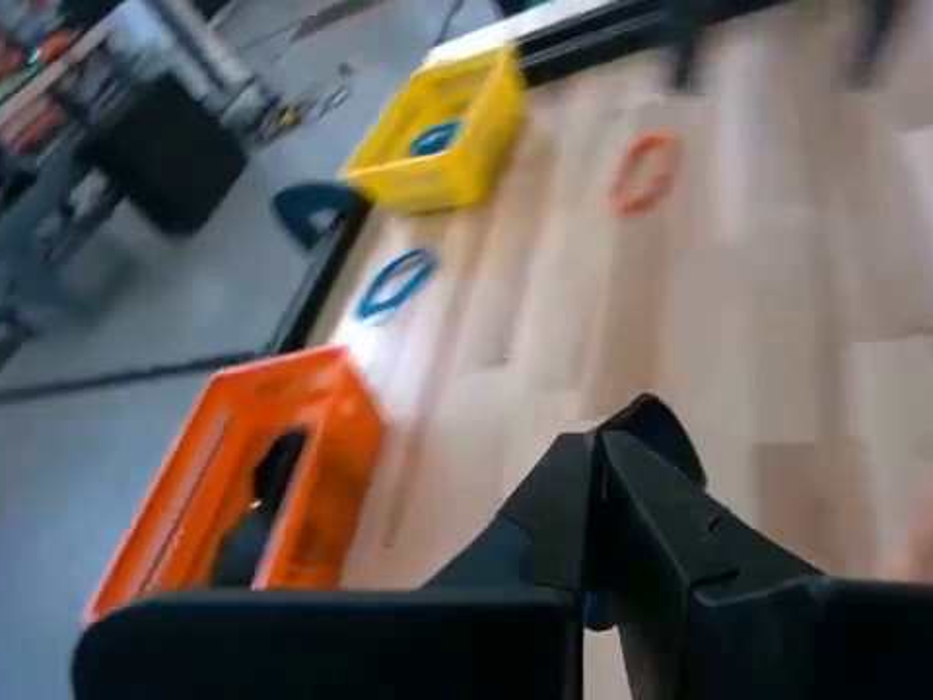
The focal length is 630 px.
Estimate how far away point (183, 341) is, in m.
2.559
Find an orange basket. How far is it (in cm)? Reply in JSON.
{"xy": [269, 397], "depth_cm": 39.3}
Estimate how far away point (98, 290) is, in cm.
332.7
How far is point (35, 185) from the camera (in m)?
2.922
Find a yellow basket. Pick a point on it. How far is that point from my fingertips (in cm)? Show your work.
Where the fingertips would meet: pixel (597, 465), depth ~ 11.0 cm
Yellow basket: pixel (446, 90), depth ~ 57.9 cm
Ahead = object depth - fingertip depth = 57.9 - 11.0 = 46.9 cm
Right of the fingertips ~ -9.5 cm
Down from the fingertips ~ -26.3 cm
Straight-line distance = sqrt(ahead**2 + right**2 + down**2) = sqrt(46.9**2 + (-9.5)**2 + (-26.3)**2) = 54.6 cm
